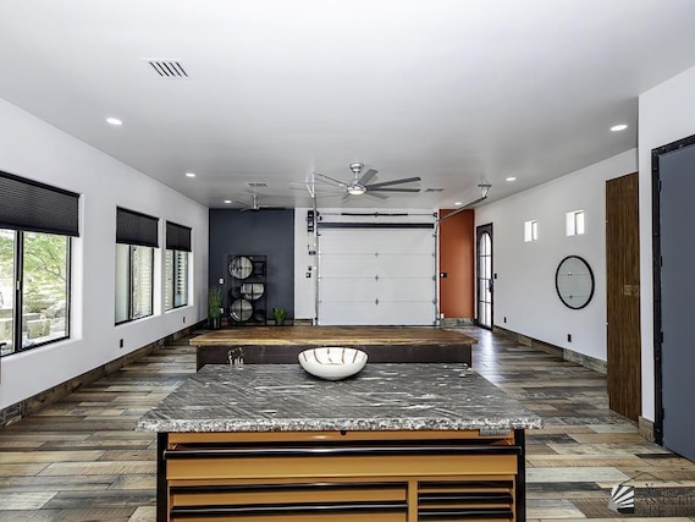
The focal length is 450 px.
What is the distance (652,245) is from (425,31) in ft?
7.72

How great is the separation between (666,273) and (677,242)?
23cm

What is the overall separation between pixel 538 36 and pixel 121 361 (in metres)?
5.67

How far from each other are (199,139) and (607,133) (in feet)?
13.3

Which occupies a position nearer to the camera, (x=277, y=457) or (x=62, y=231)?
(x=277, y=457)

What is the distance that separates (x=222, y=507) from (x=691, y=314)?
3.12m

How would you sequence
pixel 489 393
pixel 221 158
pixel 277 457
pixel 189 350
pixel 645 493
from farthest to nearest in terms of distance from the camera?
pixel 189 350 → pixel 221 158 → pixel 645 493 → pixel 489 393 → pixel 277 457

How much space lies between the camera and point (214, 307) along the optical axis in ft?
29.6

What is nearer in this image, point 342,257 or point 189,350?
point 189,350

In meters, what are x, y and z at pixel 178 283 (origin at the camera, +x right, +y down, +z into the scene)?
(-3.12, 0.41, 8.21)

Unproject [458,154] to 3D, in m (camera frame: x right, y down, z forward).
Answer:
(1.27, -1.22, 5.18)

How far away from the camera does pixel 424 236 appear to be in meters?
9.69

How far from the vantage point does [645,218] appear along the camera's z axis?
3.50 metres

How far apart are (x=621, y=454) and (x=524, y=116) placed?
273 centimetres

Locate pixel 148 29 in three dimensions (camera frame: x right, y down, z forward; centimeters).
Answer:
(-109, -126, 242)

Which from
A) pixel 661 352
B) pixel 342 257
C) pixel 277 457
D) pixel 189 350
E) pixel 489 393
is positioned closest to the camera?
pixel 277 457

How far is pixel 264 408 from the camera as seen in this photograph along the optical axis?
5.43 feet

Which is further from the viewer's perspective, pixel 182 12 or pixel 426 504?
pixel 182 12

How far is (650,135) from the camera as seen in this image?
344cm

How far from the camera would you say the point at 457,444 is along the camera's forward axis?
1.68 metres

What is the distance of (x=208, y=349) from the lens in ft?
13.1

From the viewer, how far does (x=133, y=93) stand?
330cm

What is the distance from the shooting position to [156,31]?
2436 millimetres
